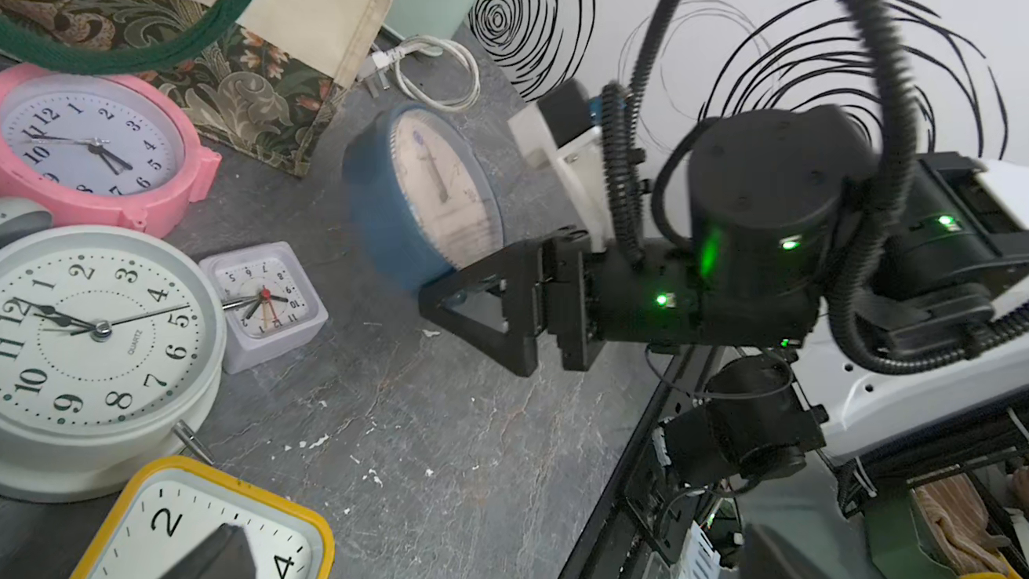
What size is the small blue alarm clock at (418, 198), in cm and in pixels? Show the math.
Real span ≈ 9.5 cm
Edge pixels: (378, 115), (453, 269)
Span in pixels = √((453 − 378)² + (269 − 115)²) = 171 px
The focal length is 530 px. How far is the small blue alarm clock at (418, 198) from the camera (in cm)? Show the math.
Distance = focal length × real span / span in pixels = 530 × 9.5 / 171 = 29.4 cm
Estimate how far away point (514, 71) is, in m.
0.839
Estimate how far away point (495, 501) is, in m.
0.376
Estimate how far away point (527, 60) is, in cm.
82.2
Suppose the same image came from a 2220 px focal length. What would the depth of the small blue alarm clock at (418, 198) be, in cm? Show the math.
Distance = focal length × real span / span in pixels = 2220 × 9.5 / 171 = 123.3 cm
